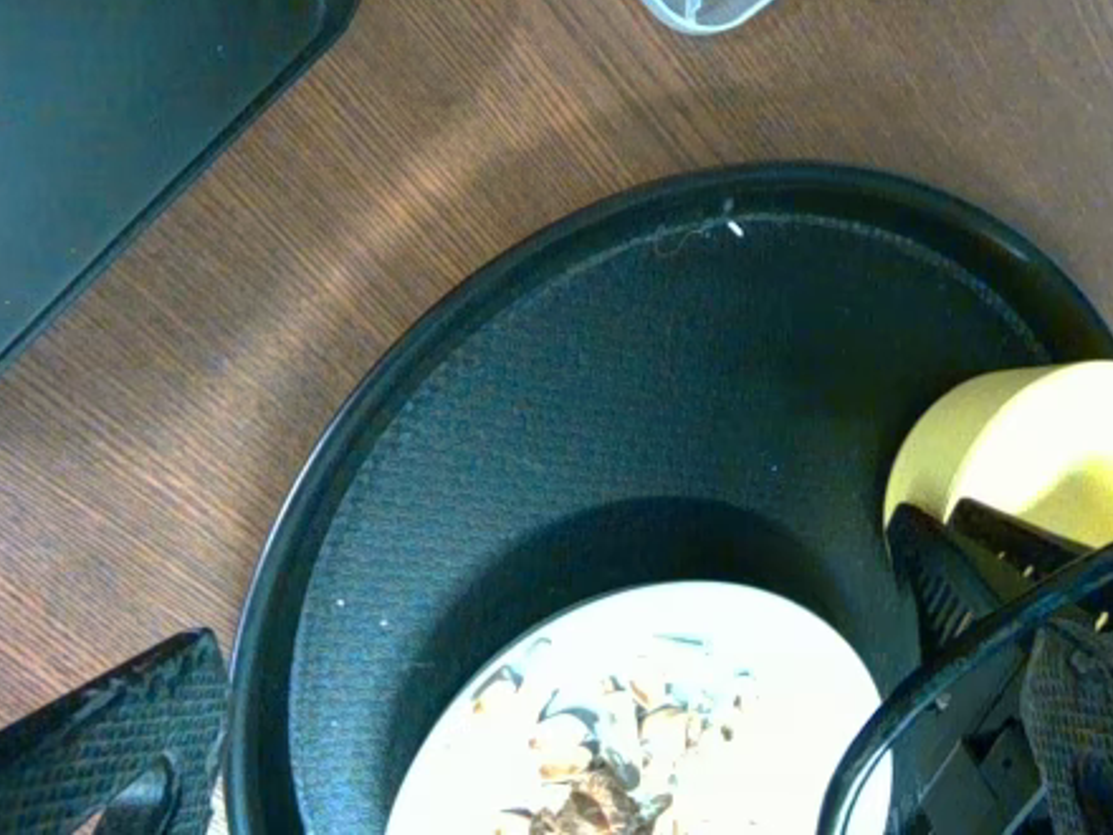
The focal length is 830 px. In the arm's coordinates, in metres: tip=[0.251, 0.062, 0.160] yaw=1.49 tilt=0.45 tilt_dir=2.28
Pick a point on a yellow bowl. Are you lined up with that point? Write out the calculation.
Yellow bowl: pixel (1051, 441)
Going straight down, the gripper lands at: (454, 411)
Offset right in the image ≈ 0.207 m
Offset up in the image ≈ -0.015 m
Image right, in the arm's axes = (cos(yaw), sin(yaw)) = (cos(1.49), sin(1.49)) = (0.081, 0.997)
Image up, in the arm's axes = (-sin(yaw), cos(yaw)) = (-0.997, 0.081)
Move = offset right × image right + offset up × image up = 0.207 × (0.081, 0.997) + (-0.015) × (-0.997, 0.081) = (0.032, 0.205) m
Target = tip + move = (0.251, 0.062) + (0.032, 0.205) = (0.283, 0.267) m
Distance to move = √(0.032² + 0.205²) = 0.207 m
Lined up (within 0.02 m)? 0.207 ≥ 0.02, so no
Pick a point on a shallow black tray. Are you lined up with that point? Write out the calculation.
Shallow black tray: pixel (628, 421)
Going straight down, the gripper lands at: (454, 411)
Offset right in the image ≈ 0.058 m
Offset up in the image ≈ -0.006 m
Image right, in the arm's axes = (cos(yaw), sin(yaw)) = (cos(1.49), sin(1.49)) = (0.081, 0.997)
Image up, in the arm's axes = (-sin(yaw), cos(yaw)) = (-0.997, 0.081)
Move = offset right × image right + offset up × image up = 0.058 × (0.081, 0.997) + (-0.006) × (-0.997, 0.081) = (0.011, 0.057) m
Target = tip + move = (0.251, 0.062) + (0.011, 0.057) = (0.262, 0.119) m
Distance to move = √(0.011² + 0.057²) = 0.058 m
Lined up (within 0.02 m)? 0.058 ≥ 0.02, so no
